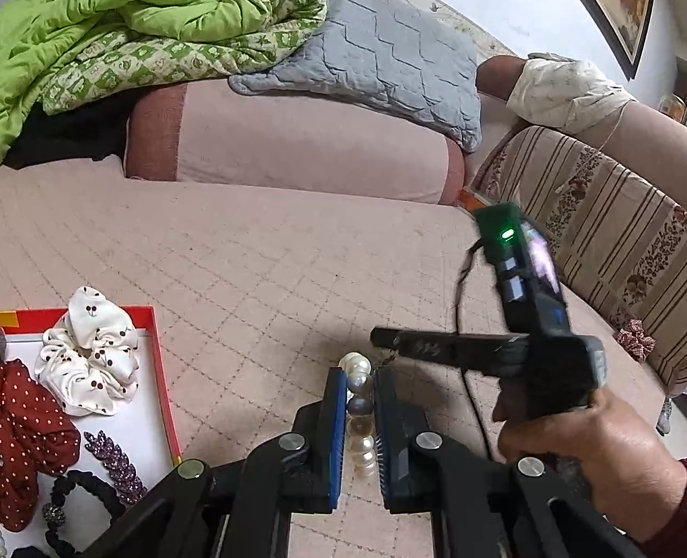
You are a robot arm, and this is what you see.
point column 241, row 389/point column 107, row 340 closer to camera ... point column 107, row 340
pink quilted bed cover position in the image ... column 256, row 266
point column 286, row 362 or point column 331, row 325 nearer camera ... point column 286, row 362
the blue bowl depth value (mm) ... Can't see any blue bowl
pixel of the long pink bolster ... column 299, row 143
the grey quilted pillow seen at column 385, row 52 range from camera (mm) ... 611
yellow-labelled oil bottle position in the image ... No yellow-labelled oil bottle visible
